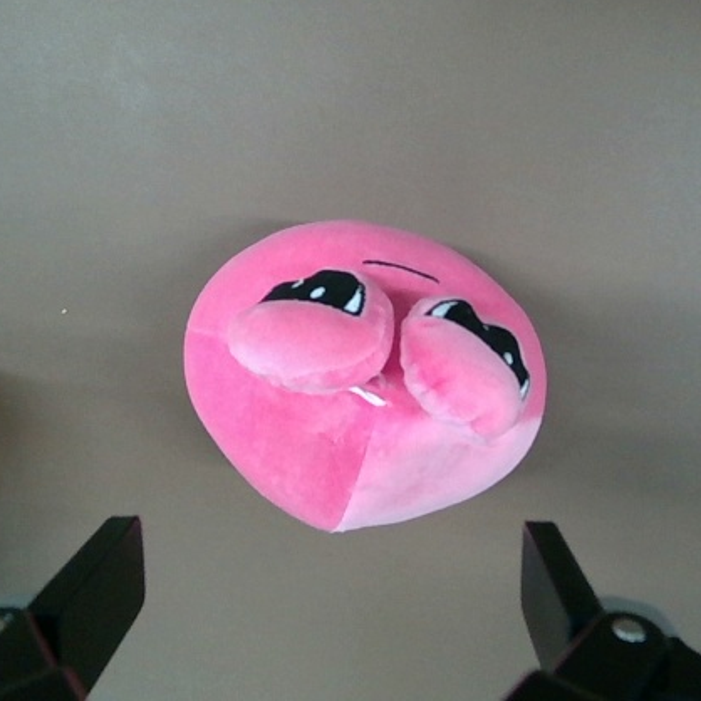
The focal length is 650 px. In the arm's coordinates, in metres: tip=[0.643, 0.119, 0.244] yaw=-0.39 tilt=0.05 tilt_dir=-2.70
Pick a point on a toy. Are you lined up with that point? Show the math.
Toy: at (366, 374)
Where the gripper would land: (362, 410)
Error right in the picture ≈ 0.003 m
Error up in the picture ≈ 0.024 m
Picture right, in the arm's axes = (cos(yaw), sin(yaw)) = (cos(-0.39), sin(-0.39)) = (0.925, -0.380)
Picture up, in the arm's axes = (-sin(yaw), cos(yaw)) = (0.380, 0.925)
Move = error right × picture right + error up × picture up = 0.003 × (0.925, -0.380) + 0.024 × (0.380, 0.925) = (0.012, 0.021) m
New position = tip + move = (0.643, 0.119) + (0.012, 0.021) = (0.655, 0.140) m
Distance to move = √(0.012² + 0.021²) = 0.024 m
Lined up (within 0.02 m)? 0.024 ≥ 0.02, so no
